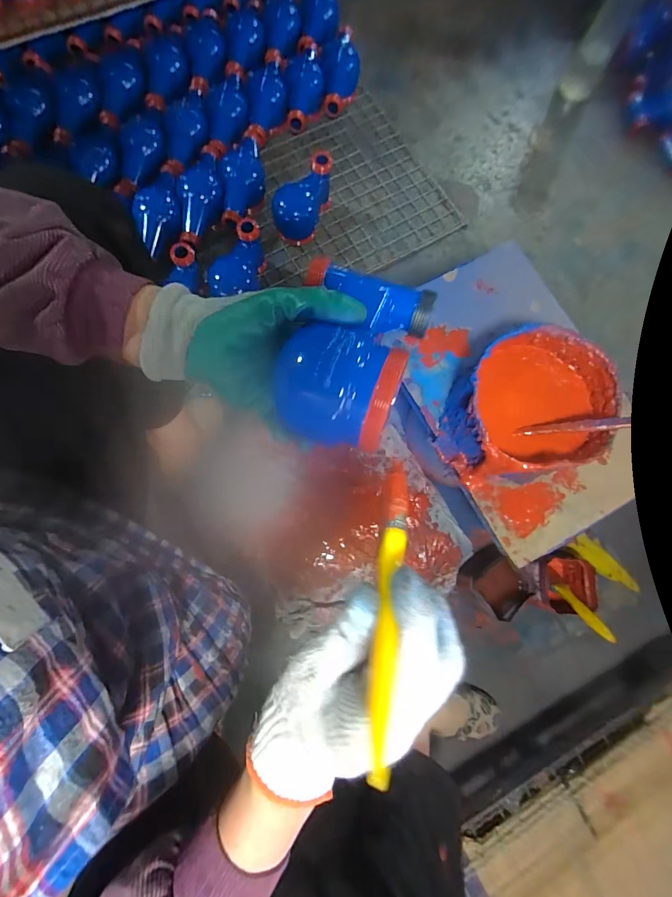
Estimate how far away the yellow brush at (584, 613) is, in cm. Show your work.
Edges: (556, 584), (615, 643)
Real span across the view ≈ 12.7 cm
Apparent span = √((615 − 556)² + (643 − 584)²) = 83 px
Focal length ≈ 380 px
Depth = focal length × real span / apparent span = 380 × 12.7 / 83 = 58.1 cm
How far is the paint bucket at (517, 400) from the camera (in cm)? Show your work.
Edges: (446, 401), (620, 401)
Real span across the view ≈ 20.5 cm
Apparent span = 620 − 446 = 174 px
Depth = focal length × real span / apparent span = 380 × 20.5 / 174 = 44.8 cm
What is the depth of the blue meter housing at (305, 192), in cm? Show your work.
Edges: (323, 152), (282, 239)
Real span across the view ≈ 20.0 cm
Apparent span = √((323 − 282)² + (239 − 152)²) = 96 px
Depth = focal length × real span / apparent span = 380 × 20.0 / 96 = 79.2 cm
